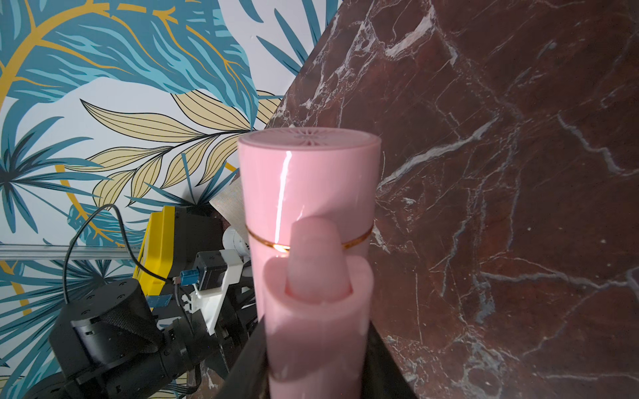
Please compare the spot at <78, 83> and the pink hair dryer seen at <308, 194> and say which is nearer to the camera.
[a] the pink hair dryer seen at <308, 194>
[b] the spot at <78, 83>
a
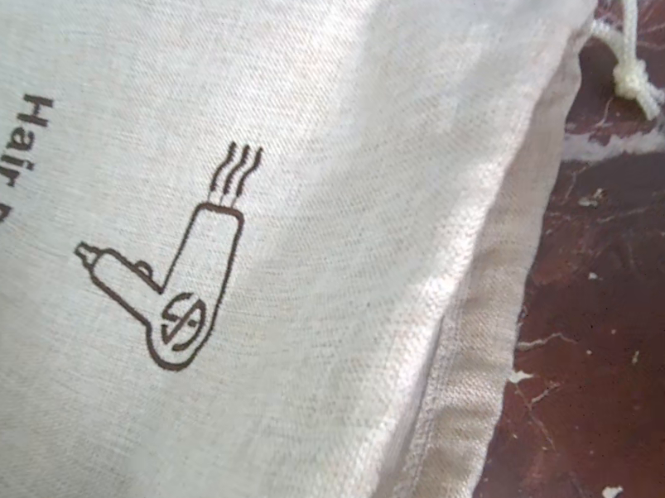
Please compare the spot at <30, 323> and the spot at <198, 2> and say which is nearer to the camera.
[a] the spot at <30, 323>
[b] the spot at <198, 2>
a
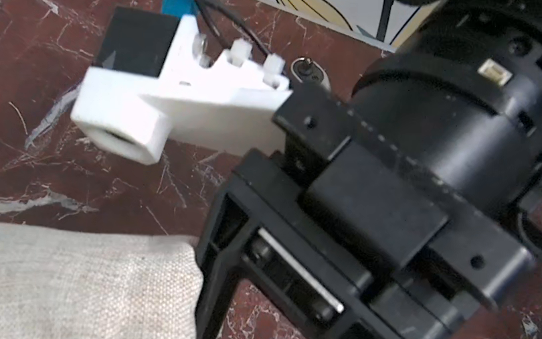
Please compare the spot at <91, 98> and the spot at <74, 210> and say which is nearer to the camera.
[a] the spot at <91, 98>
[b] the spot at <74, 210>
a
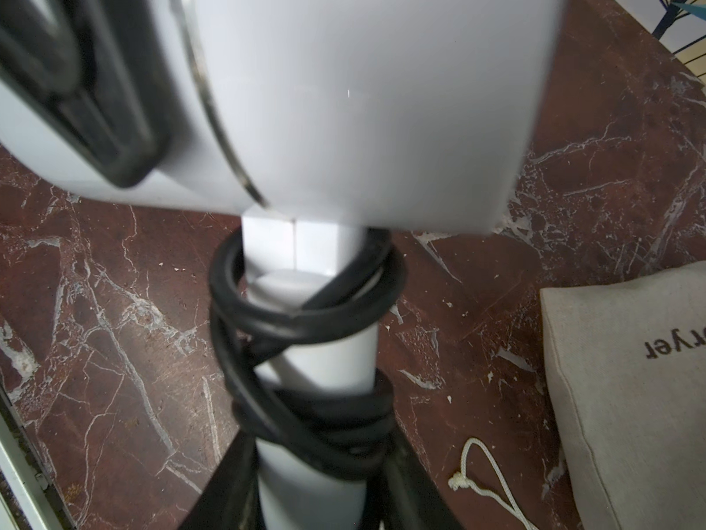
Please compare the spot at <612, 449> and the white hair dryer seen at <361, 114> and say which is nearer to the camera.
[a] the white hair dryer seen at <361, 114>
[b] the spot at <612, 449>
a
